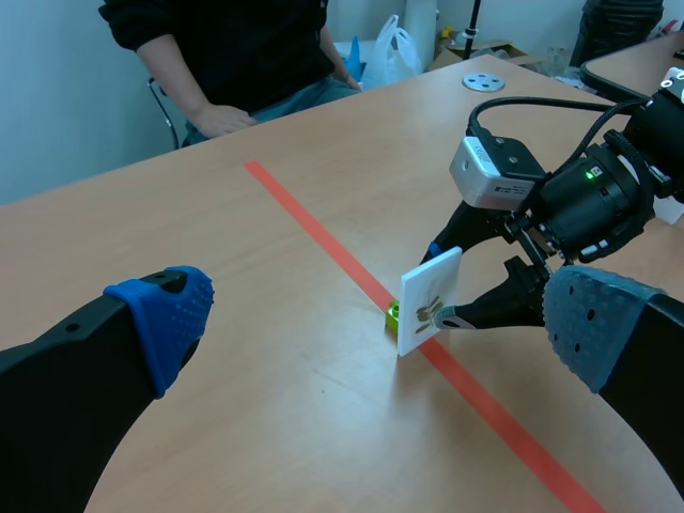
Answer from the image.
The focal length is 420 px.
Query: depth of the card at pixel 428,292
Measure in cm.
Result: Approx. 33.7 cm
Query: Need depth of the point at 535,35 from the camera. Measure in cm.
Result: Approx. 262.9 cm
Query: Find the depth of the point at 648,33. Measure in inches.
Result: Approx. 76.8 in
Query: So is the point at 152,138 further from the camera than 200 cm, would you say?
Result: No
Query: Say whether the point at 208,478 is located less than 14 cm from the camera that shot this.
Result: No
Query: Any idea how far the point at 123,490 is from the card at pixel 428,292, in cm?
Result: Approx. 27.0 cm
